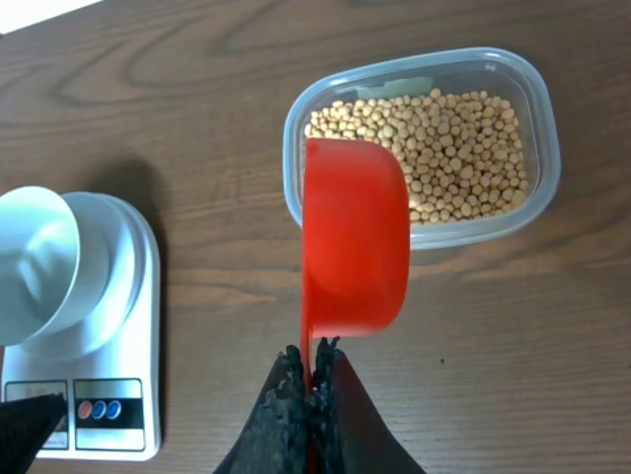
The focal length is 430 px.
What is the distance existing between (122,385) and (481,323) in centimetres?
27.5

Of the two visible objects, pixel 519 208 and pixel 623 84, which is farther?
pixel 623 84

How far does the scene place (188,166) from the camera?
15.21 inches

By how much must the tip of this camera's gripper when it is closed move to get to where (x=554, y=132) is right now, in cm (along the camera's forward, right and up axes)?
(14.4, 13.5, 9.2)

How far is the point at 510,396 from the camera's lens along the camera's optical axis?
282mm

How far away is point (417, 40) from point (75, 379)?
0.399 m

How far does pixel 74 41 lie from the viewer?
18.24 inches

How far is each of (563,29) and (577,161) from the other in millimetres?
106

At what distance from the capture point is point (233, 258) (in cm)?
35.5

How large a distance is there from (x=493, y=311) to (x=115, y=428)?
29.9 cm

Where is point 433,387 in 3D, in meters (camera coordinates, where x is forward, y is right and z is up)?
(0.295, 0.080, -0.103)

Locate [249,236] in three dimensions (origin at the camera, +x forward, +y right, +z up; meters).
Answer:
(0.356, -0.056, 0.001)

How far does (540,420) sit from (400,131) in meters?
0.205

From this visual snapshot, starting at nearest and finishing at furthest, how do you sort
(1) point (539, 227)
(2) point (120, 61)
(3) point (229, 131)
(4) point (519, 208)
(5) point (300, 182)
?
(4) point (519, 208) → (5) point (300, 182) → (1) point (539, 227) → (3) point (229, 131) → (2) point (120, 61)

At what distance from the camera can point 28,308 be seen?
1.132 feet

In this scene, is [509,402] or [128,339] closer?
[509,402]

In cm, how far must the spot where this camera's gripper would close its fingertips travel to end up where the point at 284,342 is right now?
23.8

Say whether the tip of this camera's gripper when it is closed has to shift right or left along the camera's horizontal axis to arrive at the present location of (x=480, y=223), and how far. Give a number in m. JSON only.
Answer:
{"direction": "right", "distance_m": 0.094}

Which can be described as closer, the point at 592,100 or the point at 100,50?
the point at 592,100

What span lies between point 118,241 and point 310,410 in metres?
0.312

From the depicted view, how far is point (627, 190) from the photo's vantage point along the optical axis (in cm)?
29.1

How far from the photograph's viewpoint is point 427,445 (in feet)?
0.944

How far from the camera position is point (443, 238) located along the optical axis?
0.244m

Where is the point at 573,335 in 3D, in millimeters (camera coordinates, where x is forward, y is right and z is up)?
(280, 166, -63)

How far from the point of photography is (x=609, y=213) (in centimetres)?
29.1

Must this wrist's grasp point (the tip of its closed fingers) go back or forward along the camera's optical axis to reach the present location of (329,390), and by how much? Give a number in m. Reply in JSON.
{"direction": "back", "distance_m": 0.019}

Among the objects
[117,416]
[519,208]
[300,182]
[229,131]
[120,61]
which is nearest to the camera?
[519,208]
